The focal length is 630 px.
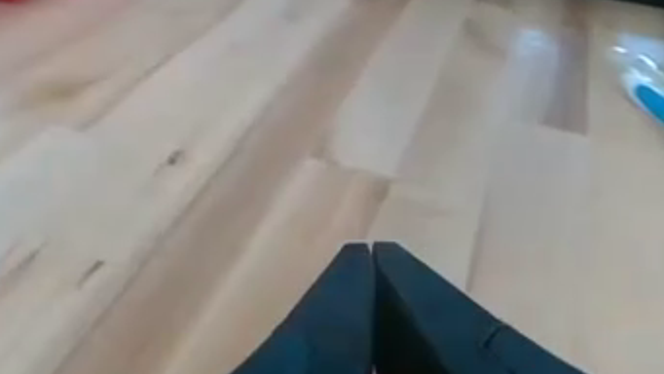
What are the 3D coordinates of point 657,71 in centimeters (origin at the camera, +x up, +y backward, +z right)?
(7.5, -40.6, 21.0)

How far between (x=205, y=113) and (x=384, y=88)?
105mm

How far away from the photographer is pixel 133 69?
0.371 metres

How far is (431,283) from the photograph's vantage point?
88mm

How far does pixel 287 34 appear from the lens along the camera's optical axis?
0.417 meters

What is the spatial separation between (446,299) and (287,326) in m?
0.022

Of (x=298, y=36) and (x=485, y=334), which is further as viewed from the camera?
(x=298, y=36)

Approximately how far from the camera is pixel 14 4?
1.401 feet

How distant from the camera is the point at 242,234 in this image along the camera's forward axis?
268 millimetres

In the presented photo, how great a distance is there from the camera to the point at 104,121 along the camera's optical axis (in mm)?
326

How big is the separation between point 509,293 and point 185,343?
0.125 meters

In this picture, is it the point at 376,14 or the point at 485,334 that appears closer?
the point at 485,334

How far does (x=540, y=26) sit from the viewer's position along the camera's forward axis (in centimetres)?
45.0

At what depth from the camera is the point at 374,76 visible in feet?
1.243

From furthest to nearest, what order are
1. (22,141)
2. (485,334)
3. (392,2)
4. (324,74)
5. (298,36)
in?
1. (392,2)
2. (298,36)
3. (324,74)
4. (22,141)
5. (485,334)

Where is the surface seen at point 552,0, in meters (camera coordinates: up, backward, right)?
(0.145, -0.488, 0.172)

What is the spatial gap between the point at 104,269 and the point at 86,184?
0.057 metres

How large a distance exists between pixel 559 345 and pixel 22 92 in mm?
298

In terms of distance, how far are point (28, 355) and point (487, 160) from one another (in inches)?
8.73

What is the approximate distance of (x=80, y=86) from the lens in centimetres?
35.1

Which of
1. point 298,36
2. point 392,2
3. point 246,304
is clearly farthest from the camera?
point 392,2

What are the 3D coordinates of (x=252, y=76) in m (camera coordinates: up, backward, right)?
(0.065, -0.370, -0.047)
